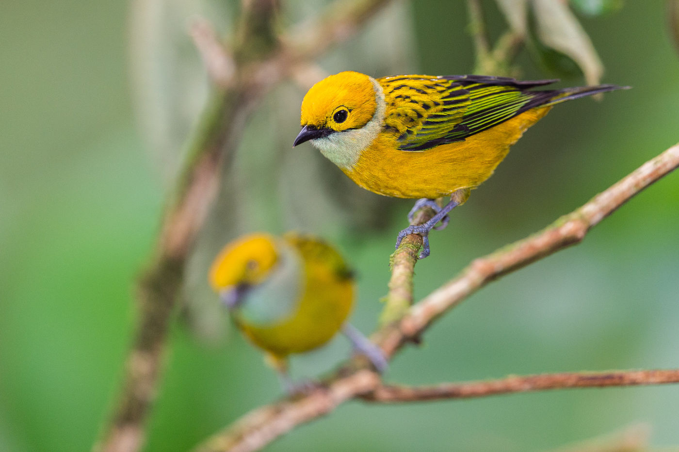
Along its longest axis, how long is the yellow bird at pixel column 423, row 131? 122mm
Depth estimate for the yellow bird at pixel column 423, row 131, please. 317mm
